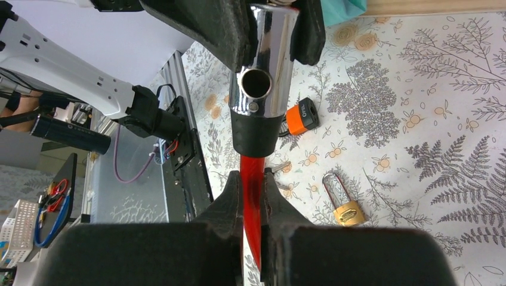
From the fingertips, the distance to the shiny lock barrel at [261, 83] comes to 6.9 centimeters.
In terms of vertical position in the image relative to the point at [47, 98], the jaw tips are further down.
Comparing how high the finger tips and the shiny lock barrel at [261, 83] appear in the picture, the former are lower.
